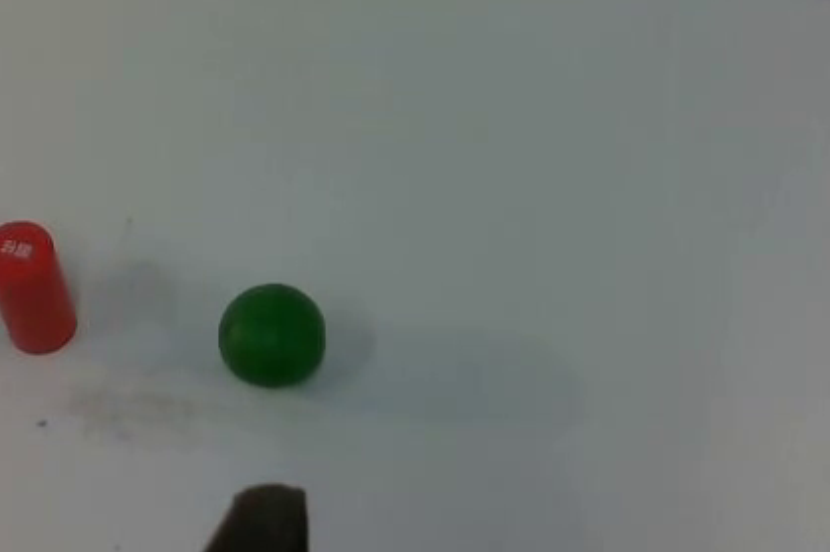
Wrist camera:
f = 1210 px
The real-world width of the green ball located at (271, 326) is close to 43 millimetres.
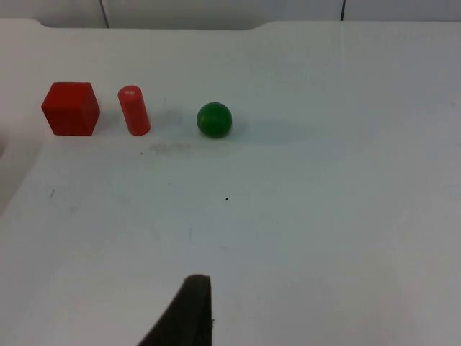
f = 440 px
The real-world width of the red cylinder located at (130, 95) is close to 27 millimetres.
